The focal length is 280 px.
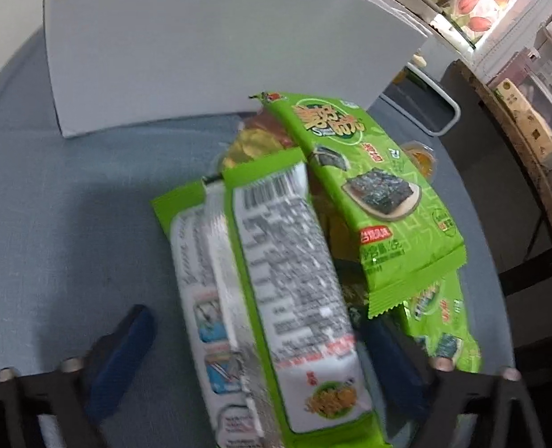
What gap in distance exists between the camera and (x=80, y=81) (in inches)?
4.11

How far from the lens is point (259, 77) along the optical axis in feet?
0.56

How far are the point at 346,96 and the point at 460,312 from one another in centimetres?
20.5

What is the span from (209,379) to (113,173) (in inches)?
4.71

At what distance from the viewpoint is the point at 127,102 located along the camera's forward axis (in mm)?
136

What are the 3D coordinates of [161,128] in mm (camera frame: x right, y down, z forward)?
(-75, -64, 162)

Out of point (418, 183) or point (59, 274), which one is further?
point (418, 183)

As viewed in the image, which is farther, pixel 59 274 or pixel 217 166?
pixel 217 166

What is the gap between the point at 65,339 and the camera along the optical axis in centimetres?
8.9

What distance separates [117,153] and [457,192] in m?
0.37

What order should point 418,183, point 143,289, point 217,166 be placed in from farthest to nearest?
1. point 217,166
2. point 418,183
3. point 143,289

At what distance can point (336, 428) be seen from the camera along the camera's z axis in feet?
0.25

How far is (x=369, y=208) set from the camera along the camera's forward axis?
112 mm

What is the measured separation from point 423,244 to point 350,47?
6.09 inches

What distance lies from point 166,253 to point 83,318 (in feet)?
0.18

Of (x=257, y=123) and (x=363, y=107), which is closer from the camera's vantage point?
(x=257, y=123)

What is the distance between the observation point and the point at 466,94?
630mm

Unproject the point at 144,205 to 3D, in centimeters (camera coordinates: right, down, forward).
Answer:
(-7.0, -1.0, 13.5)

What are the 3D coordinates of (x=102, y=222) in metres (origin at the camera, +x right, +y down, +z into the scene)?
(-0.089, -0.001, 0.121)

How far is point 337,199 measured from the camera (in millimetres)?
111

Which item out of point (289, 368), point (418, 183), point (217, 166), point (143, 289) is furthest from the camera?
point (217, 166)

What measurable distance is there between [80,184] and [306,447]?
0.17 meters

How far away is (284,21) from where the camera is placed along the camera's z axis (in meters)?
0.13
